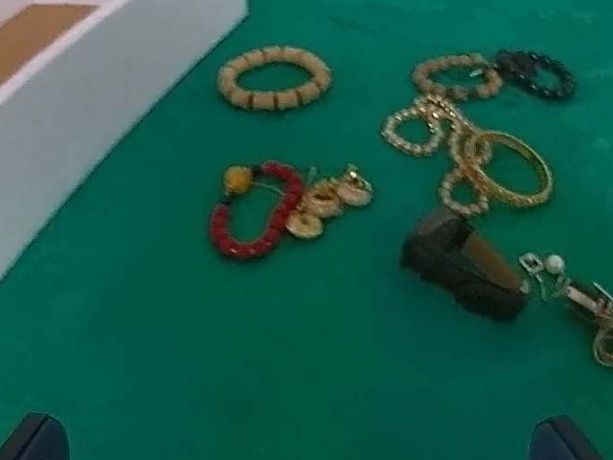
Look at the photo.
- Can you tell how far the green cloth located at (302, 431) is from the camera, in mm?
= 255
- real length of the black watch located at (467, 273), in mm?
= 74
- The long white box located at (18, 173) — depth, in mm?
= 310
